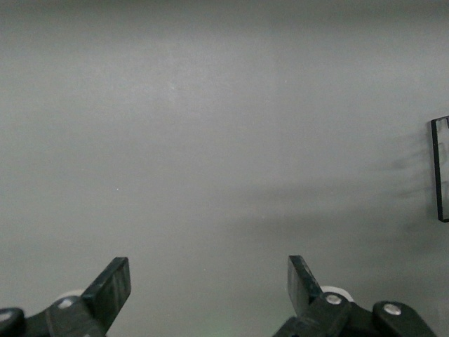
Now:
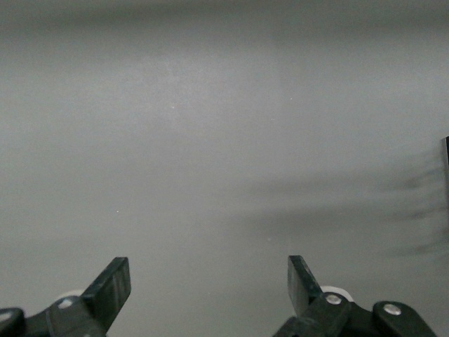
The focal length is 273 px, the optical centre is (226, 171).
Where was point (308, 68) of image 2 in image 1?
[302, 52]
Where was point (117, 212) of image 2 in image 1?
[117, 189]
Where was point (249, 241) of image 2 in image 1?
[244, 218]
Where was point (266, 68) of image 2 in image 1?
[263, 51]
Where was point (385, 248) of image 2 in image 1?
[373, 227]
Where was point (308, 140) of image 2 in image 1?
[301, 122]
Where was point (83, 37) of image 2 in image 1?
[86, 18]
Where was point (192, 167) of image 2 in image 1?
[190, 146]
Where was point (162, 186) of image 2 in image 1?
[161, 164]
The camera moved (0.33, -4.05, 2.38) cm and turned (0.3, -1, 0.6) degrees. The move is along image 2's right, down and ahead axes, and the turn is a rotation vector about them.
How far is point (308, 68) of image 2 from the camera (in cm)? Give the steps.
Match in image 1: (302, 52)
Lens distortion: small
Without the rotation = (302, 52) rotated by (-0.3, 1, -0.6) degrees = (306, 52)
Disparity in y = 52 − 68 = -16 px
Pixels from centre = 52 − 171 = -119 px
Depth = (focal length × move down − pixels from centre × move ahead) / disparity = (273 × (-4.05) − (-119) × 2.38) / (-16) = (-1105.65 − (-283.22)) / (-16) = -822.43 / (-16) = 51.4 cm
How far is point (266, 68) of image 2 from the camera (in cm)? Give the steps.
Match in image 1: (263, 51)
Lens distortion: small
Without the rotation = (263, 51) rotated by (-0.3, 1, -0.6) degrees = (267, 52)
Disparity in y = 52 − 68 = -16 px
Pixels from centre = 52 − 171 = -119 px
Depth = (focal length × move down − pixels from centre × move ahead) / disparity = (273 × (-4.05) − (-119) × 2.38) / (-16) = (-1105.65 − (-283.22)) / (-16) = -822.43 / (-16) = 51.4 cm
